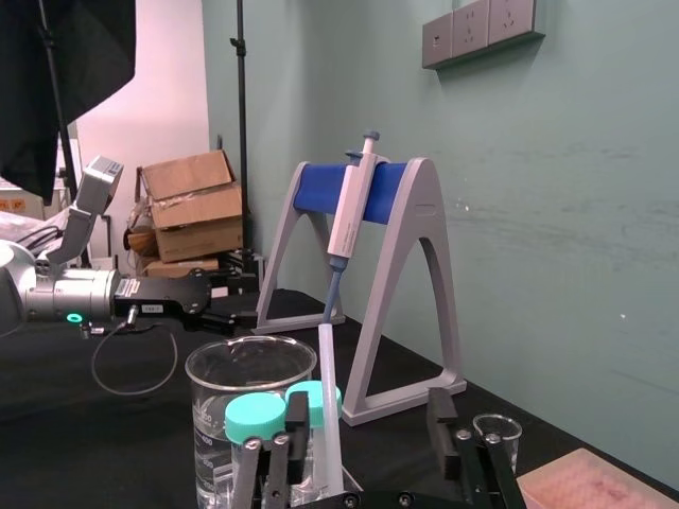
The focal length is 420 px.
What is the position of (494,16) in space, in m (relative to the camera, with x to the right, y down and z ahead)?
(0.259, -0.420, 0.709)

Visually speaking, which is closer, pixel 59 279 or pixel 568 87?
pixel 59 279

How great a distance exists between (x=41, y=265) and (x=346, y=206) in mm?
314

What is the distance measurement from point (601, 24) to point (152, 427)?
78.7 cm

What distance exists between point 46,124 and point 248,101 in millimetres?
928

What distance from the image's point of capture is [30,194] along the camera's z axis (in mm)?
1557

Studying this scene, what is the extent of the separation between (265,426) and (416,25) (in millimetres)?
951

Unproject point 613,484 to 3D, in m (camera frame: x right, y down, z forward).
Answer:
(0.182, 0.151, 0.280)

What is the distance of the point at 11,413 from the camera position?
438mm

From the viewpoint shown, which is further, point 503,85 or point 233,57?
point 233,57

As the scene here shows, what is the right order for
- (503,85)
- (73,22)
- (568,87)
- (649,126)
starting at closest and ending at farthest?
(649,126)
(568,87)
(503,85)
(73,22)

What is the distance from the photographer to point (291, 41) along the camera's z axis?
1.445m

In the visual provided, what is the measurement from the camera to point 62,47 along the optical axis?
42.93 inches

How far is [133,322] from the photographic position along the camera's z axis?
42.6 cm

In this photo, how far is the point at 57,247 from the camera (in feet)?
1.307

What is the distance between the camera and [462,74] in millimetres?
827

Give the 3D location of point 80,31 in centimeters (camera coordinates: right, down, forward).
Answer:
(-70.6, -61.7, 110.9)

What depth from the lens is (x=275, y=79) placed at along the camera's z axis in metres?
1.587

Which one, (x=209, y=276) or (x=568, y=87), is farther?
(x=568, y=87)

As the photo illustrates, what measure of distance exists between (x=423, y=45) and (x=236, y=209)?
1189 mm

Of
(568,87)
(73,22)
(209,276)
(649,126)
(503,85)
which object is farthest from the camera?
(73,22)

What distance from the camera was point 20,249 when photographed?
43.0 centimetres

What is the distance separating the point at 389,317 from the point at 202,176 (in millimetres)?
1149
